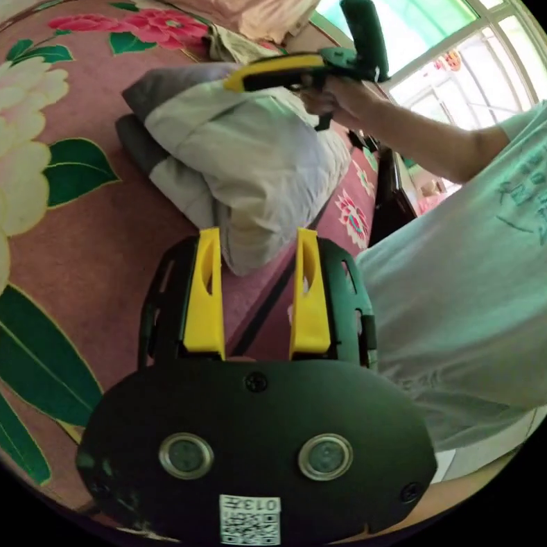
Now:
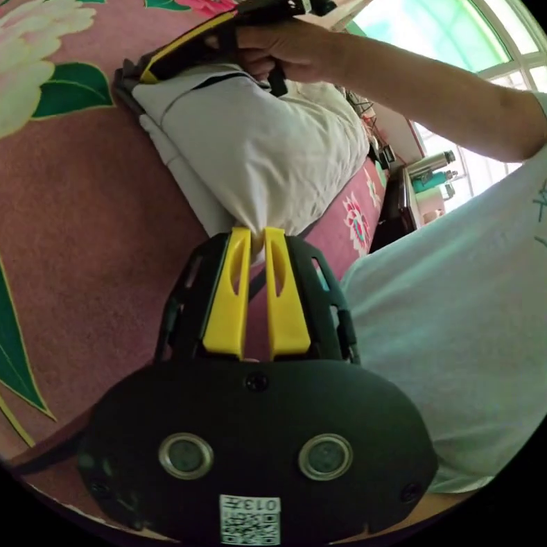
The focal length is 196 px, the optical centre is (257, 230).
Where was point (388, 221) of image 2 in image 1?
[384, 204]
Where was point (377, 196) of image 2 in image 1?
[370, 183]
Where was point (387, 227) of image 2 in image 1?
[384, 210]
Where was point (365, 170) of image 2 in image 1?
[353, 162]
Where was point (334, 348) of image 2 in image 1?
on the gripper
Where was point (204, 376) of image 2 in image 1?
on the gripper
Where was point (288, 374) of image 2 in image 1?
on the gripper
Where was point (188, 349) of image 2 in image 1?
on the gripper
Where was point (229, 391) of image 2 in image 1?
on the gripper
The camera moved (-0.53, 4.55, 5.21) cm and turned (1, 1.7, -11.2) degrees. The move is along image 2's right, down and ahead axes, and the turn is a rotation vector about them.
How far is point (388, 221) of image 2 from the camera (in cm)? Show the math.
Match in image 1: (384, 204)
Lens distortion: too large to triangulate
Depth by eye ≈ 70.9 cm
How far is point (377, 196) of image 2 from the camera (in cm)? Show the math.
Match in image 1: (370, 183)
Lens distortion: too large to triangulate
Depth by eye ≈ 71.6 cm
